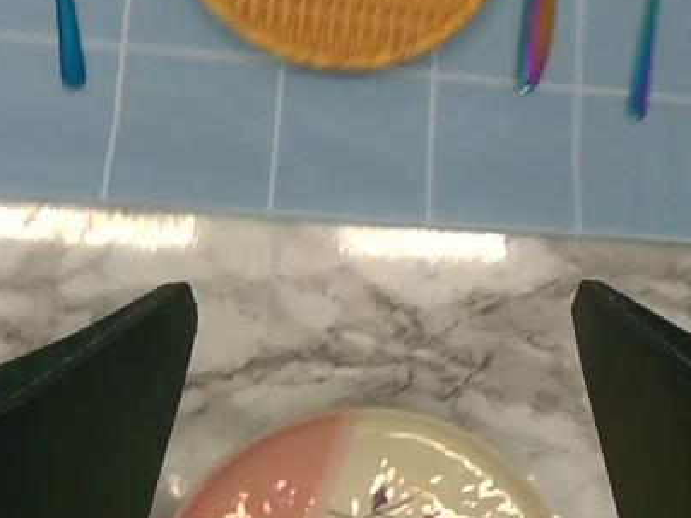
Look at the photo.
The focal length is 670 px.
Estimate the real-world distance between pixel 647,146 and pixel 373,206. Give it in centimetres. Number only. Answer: 16.0
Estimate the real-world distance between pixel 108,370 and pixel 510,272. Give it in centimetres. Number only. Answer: 28.1
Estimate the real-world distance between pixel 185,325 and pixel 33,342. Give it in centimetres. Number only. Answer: 23.7
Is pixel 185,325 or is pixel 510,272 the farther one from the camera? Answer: pixel 510,272
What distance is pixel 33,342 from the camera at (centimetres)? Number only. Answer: 35.3
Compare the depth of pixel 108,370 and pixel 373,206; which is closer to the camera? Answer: pixel 108,370
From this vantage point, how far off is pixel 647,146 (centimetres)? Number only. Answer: 36.4
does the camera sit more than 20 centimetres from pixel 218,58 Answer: yes
